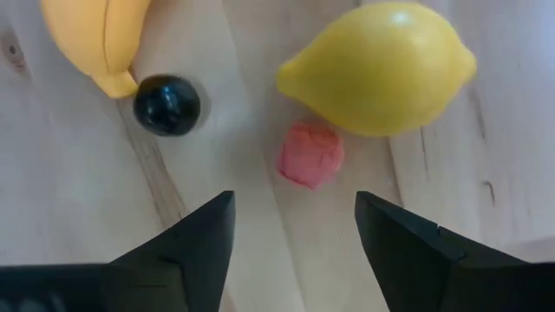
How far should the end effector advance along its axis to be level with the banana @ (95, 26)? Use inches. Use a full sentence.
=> Along the tool axis, the banana @ (95, 26) sits beyond the tool tip by 0.3 in.
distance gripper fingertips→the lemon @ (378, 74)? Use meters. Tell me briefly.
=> Straight-line range from the fingertips to the lemon @ (378, 74): 0.053 m.
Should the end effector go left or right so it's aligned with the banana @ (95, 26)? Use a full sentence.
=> With the gripper as reference, the banana @ (95, 26) sits to the left.
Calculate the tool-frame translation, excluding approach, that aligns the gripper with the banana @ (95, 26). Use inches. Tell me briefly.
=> You'd move 2.8 in to the left and 2.5 in up.
